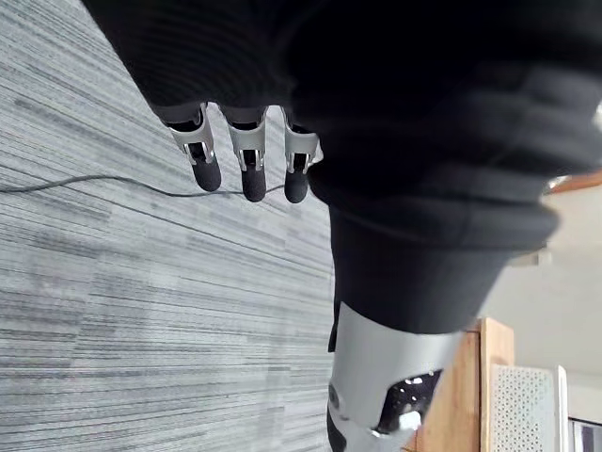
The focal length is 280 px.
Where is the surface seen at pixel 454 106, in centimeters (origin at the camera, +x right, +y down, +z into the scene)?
(2.6, -2.3, 5.0)

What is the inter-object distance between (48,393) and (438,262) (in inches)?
24.29

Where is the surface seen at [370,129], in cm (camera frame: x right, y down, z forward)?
(1.3, -2.1, 5.7)

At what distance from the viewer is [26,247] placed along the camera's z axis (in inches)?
16.84

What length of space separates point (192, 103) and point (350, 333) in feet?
0.284

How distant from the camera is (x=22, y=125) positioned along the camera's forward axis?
1.415ft

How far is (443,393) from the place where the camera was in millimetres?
804

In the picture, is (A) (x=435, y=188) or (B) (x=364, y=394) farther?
(B) (x=364, y=394)

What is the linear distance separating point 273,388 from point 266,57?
0.832 meters

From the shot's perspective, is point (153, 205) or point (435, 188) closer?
point (435, 188)

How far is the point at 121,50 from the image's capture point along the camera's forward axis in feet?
0.232

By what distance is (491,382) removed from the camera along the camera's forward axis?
0.734 metres

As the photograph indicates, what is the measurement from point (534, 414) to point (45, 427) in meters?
0.990

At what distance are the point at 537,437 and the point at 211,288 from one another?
2.766 feet

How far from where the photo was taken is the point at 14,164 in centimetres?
42.3

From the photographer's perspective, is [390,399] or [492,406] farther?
[492,406]

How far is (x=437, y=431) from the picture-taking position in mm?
788

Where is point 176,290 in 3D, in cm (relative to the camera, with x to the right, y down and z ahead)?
(-27.3, 11.6, 59.0)

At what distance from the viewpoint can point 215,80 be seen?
0.075 metres

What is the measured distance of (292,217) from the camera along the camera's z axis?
0.852 metres

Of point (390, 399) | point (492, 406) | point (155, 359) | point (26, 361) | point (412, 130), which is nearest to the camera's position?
point (412, 130)

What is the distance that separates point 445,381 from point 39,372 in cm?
91.6

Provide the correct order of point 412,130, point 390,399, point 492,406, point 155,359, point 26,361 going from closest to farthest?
1. point 412,130
2. point 390,399
3. point 26,361
4. point 155,359
5. point 492,406
